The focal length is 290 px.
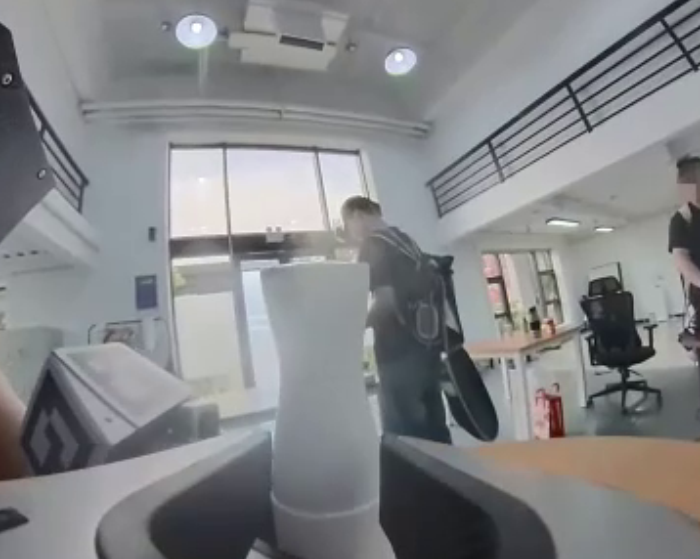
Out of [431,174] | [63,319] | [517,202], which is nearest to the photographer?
[63,319]

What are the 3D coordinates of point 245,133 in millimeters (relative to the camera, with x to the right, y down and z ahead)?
(-2301, -3306, 5977)

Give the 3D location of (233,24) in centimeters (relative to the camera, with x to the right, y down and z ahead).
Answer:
(-210.4, -492.9, 433.6)

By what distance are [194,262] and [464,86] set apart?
7.19 m

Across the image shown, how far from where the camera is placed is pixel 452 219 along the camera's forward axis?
280.89 inches

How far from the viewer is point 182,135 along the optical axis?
5332 millimetres

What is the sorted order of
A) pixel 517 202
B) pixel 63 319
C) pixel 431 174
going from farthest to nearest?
pixel 431 174 → pixel 517 202 → pixel 63 319

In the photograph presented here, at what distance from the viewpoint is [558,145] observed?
4.52 m

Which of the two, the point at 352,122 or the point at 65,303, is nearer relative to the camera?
the point at 65,303

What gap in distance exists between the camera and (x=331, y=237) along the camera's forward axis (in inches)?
265.98

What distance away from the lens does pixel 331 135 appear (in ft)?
22.56

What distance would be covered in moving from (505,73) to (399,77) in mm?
2804

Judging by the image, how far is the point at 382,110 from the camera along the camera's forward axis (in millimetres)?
7047

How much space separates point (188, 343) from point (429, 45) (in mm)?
8526

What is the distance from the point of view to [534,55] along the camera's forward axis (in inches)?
174.65

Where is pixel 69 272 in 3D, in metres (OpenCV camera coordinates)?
(-4.881, -0.145, 3.843)

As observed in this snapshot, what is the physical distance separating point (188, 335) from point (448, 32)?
8.82 meters

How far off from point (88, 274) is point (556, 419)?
6.93 m

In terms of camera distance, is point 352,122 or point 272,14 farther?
point 352,122

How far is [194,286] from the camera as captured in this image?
204.57 inches

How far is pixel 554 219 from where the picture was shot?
6177 millimetres

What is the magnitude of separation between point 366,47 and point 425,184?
147.46 inches

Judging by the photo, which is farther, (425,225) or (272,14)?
(425,225)
